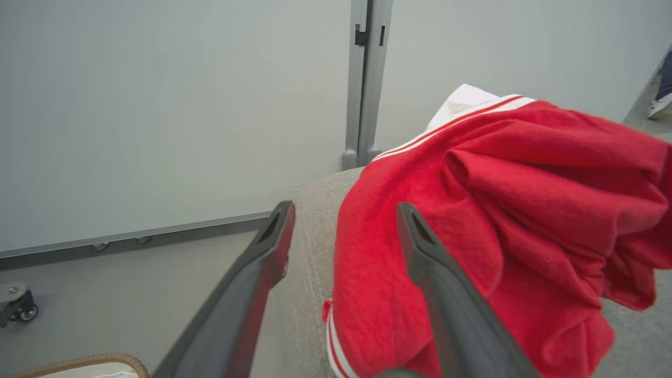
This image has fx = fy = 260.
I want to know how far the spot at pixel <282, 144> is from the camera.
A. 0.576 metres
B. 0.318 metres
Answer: A. 0.576 metres
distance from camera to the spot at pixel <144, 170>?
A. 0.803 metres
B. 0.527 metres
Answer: B. 0.527 metres
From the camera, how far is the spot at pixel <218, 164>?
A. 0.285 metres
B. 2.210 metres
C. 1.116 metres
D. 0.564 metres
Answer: D. 0.564 metres
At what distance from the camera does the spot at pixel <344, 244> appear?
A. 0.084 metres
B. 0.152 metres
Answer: B. 0.152 metres
